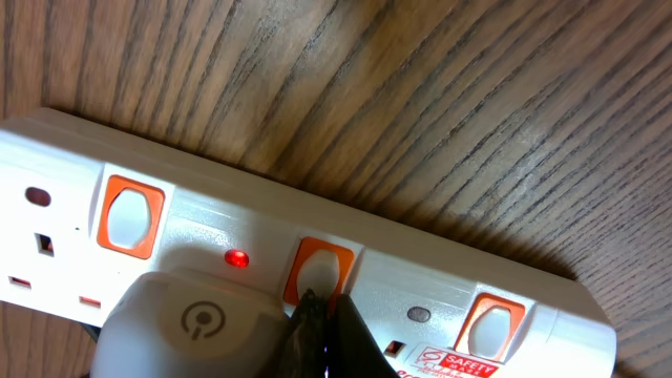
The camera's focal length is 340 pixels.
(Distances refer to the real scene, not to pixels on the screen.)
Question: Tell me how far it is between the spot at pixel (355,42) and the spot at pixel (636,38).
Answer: 6.6 cm

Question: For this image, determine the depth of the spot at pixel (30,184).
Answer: 8.7 cm

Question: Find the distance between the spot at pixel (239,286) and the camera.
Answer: 9.3 cm

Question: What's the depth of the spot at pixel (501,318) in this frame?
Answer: 9.9 cm

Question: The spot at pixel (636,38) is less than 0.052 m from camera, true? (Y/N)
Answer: N

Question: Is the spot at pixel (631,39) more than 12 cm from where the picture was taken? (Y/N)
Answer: N

